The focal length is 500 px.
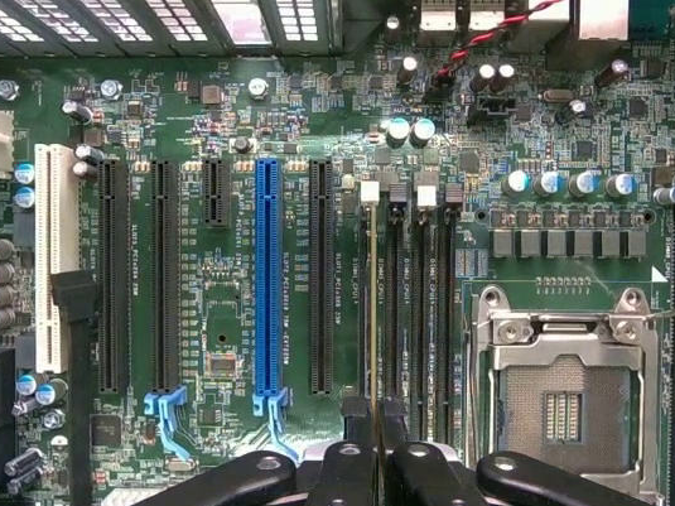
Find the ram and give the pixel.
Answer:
(372, 316)

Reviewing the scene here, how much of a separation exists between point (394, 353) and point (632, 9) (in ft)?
0.526

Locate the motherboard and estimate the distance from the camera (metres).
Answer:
(234,126), 0.199 metres

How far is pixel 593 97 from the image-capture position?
0.195 m

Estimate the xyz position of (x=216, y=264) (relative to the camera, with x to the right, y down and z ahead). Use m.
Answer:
(-0.048, 0.005, 0.199)

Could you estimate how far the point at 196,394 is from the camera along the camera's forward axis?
0.200 metres

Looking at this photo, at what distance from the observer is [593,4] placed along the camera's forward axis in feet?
0.545

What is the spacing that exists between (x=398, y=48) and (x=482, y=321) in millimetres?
113

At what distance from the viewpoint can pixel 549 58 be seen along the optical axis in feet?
0.628

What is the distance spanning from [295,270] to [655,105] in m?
0.158

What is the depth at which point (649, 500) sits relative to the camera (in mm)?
192

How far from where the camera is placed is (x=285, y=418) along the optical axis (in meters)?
0.199

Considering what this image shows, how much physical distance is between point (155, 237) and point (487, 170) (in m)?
0.133

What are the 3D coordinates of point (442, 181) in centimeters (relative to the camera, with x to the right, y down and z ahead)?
(4.2, -2.8, 19.7)

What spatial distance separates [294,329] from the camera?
198mm

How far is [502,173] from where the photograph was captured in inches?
7.72
